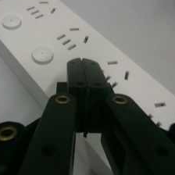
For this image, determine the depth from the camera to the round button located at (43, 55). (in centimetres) 11.9cm
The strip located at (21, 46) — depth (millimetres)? 124mm
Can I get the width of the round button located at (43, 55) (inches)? 0.6in
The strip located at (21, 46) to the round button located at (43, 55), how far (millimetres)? 19mm
